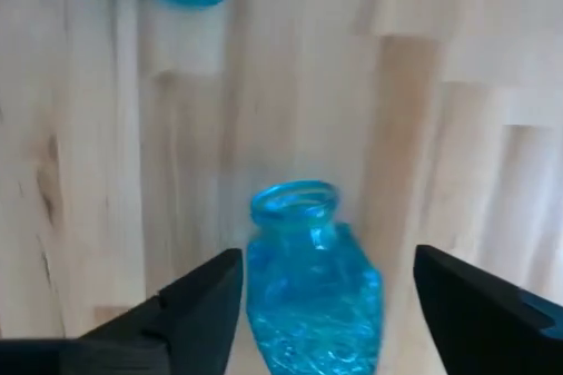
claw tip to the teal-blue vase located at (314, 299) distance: 7.1 cm
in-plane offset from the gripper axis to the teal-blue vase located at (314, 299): left 0.2 cm, down 5.0 cm
